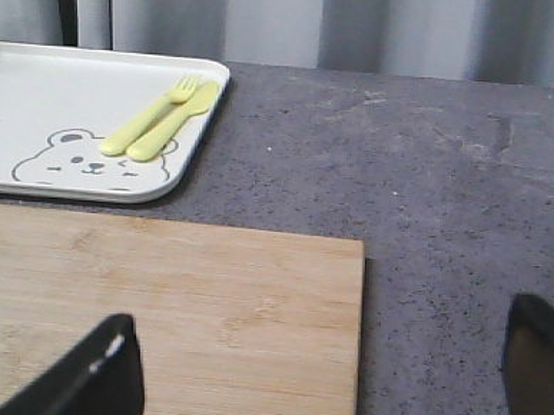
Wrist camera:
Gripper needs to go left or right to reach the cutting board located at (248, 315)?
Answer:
Left
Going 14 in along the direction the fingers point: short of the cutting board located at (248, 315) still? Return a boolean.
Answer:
False
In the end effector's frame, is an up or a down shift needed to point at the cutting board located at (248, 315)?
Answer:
Down
